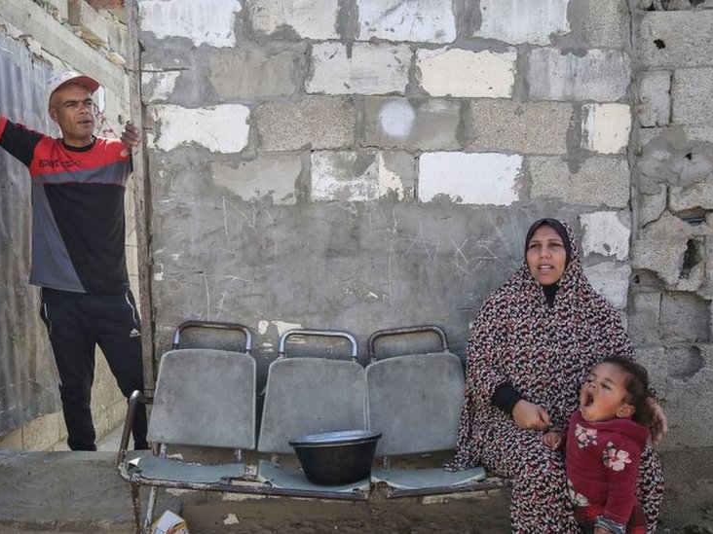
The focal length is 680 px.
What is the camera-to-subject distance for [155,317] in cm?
314

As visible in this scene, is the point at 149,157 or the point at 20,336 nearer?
the point at 149,157

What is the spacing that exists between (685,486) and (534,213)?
1.53 meters

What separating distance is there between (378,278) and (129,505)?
1.58 m

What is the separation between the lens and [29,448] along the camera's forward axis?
3928 millimetres

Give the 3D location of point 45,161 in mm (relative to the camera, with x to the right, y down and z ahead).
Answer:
(-1519, -514, 3238)

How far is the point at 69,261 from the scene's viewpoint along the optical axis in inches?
130

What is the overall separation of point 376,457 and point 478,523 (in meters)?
0.63

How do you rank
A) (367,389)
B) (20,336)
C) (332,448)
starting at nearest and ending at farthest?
(332,448) < (367,389) < (20,336)

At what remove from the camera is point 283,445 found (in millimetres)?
2945

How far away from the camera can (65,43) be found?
480 centimetres

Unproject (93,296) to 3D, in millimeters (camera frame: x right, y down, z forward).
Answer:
(-1315, 146, 3336)

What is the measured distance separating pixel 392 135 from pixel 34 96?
7.76ft

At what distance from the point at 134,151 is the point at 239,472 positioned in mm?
1509

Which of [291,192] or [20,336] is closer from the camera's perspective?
[291,192]

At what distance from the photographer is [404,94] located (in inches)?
122

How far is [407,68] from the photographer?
10.2 feet

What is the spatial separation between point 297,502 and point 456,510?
74 cm

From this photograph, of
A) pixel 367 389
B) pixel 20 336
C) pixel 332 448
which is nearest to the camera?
pixel 332 448

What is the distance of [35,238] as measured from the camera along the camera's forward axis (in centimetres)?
334

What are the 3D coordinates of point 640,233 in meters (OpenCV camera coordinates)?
(1.35, -0.16, 3.32)

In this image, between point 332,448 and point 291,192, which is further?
point 291,192

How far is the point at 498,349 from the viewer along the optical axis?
2.93 m
